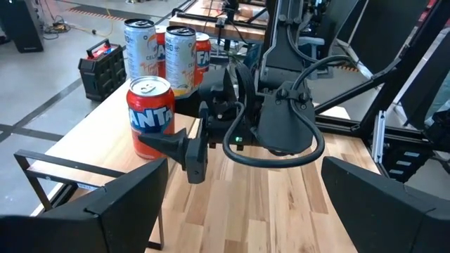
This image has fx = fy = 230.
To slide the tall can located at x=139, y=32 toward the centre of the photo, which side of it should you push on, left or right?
left
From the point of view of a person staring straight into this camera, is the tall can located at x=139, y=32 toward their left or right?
right
